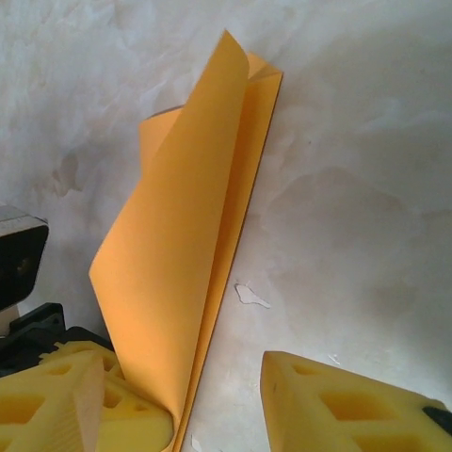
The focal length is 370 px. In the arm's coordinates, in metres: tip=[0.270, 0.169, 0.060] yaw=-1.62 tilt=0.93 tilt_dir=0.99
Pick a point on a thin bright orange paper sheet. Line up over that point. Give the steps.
Thin bright orange paper sheet: pixel (160, 267)
Where the gripper would land: (293, 329)
Error right in the image ≈ -0.031 m
Error up in the image ≈ 0.021 m
Image right, in the arm's axes = (cos(yaw), sin(yaw)) = (cos(-1.62), sin(-1.62)) = (-0.049, -0.999)
Image up, in the arm's axes = (-sin(yaw), cos(yaw)) = (0.999, -0.049)
Move = error right · image right + error up · image up = -0.031 · (-0.049, -0.999) + 0.021 · (0.999, -0.049) = (0.022, 0.030) m
New position = tip + move = (0.270, 0.169) + (0.022, 0.030) = (0.292, 0.199) m
Distance to move = √(0.022² + 0.030²) = 0.037 m
Lined up already (within 0.02 m)? 0.037 ≥ 0.02, so no
